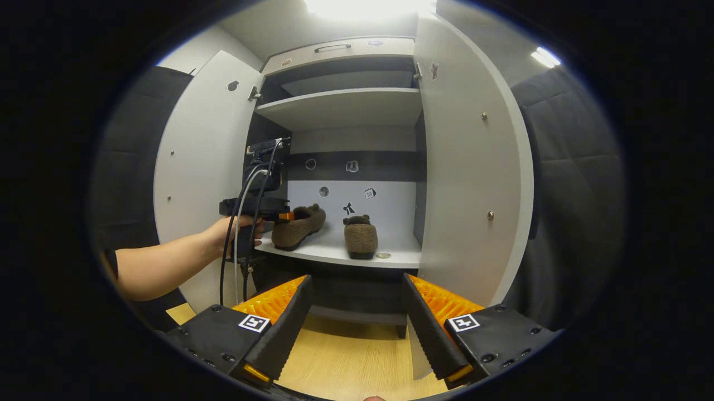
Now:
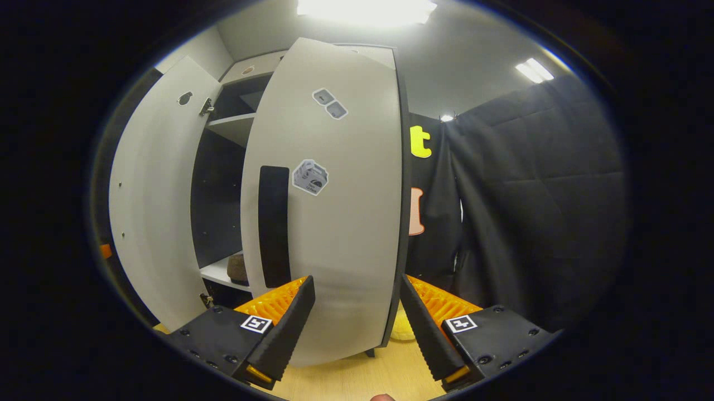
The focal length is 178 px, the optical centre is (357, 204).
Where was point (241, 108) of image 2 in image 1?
[284, 95]
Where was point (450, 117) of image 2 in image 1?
hidden
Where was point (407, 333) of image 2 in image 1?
hidden
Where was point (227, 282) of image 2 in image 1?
[275, 248]
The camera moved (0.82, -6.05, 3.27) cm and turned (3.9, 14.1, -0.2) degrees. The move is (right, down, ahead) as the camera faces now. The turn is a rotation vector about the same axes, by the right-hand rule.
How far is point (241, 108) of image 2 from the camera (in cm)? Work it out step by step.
Same point in image 1: (284, 95)
Lens distortion: too large to triangulate
Depth ≈ 45.9 cm
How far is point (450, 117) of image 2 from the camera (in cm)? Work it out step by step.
Same point in image 1: hidden, so can't triangulate
Depth ≈ 102.1 cm
